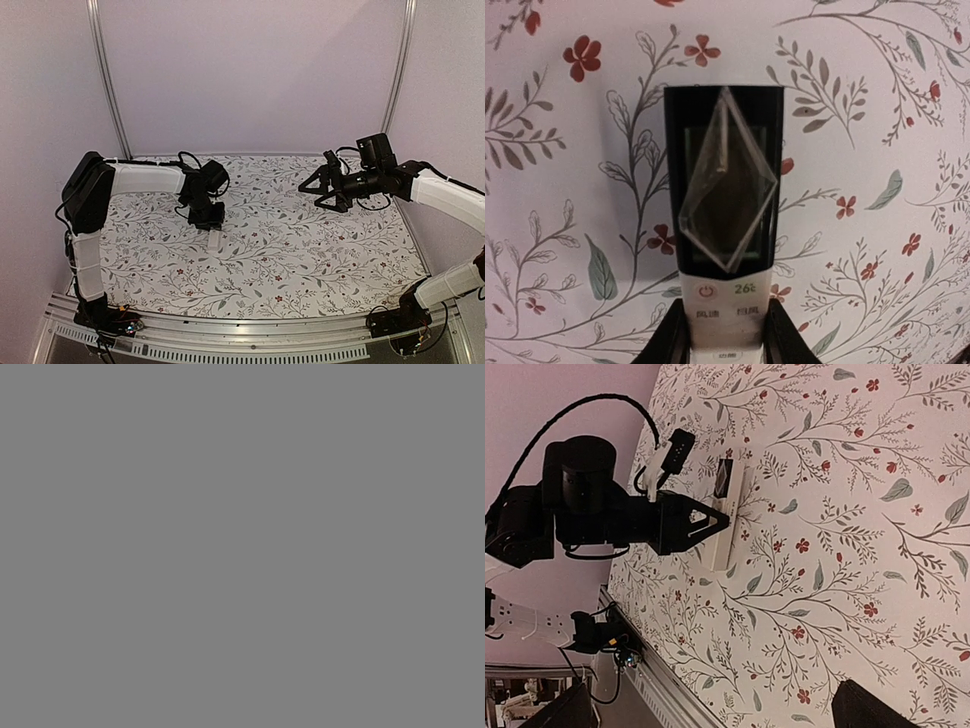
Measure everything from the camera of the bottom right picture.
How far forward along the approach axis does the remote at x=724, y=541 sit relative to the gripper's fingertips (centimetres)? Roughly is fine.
31 cm
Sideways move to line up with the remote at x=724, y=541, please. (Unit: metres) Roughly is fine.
right by 0.02 m
